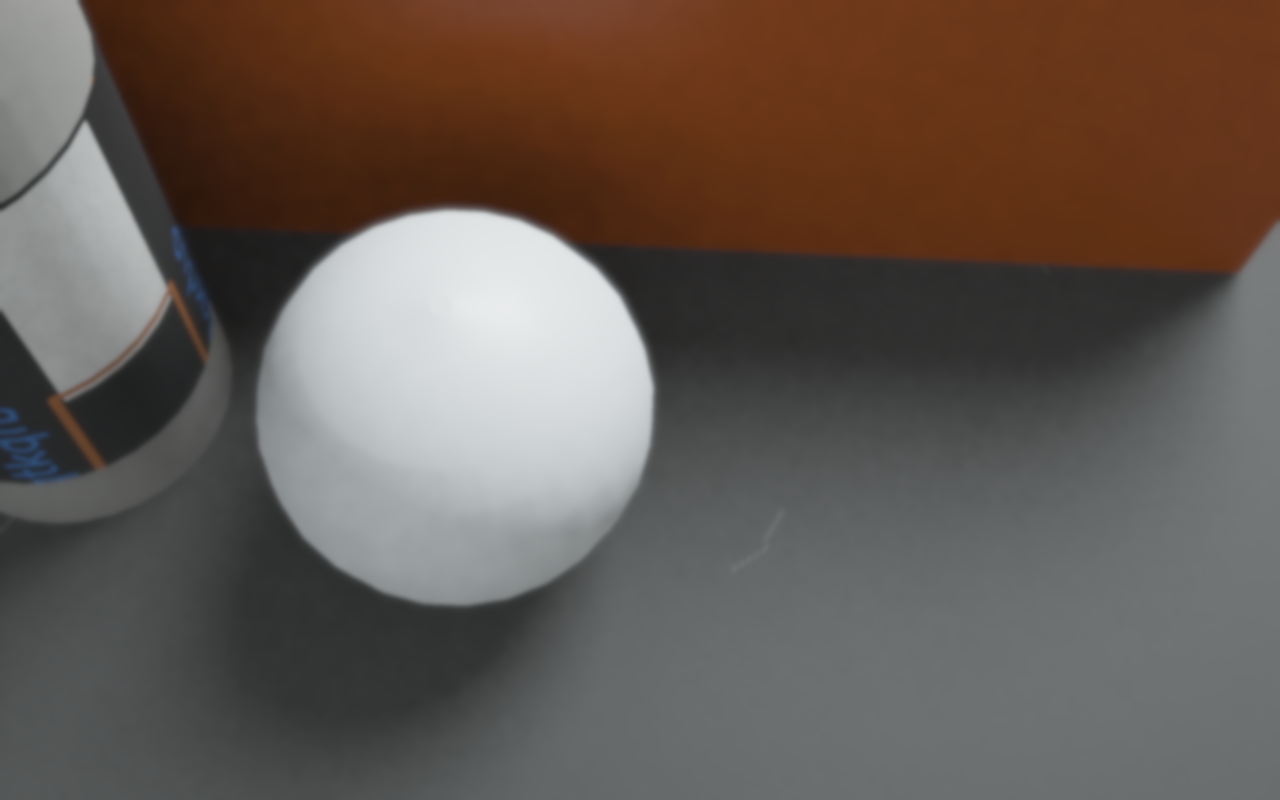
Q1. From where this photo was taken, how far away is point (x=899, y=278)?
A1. 9.9 inches

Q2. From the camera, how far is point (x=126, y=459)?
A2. 8.5 inches

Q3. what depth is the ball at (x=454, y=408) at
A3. 7.0 inches

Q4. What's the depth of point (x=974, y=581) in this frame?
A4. 8.9 inches

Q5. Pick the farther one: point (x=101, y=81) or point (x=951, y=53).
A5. point (x=951, y=53)

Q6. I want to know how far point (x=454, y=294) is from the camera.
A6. 7.1 inches

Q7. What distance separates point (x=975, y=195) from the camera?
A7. 9.4 inches

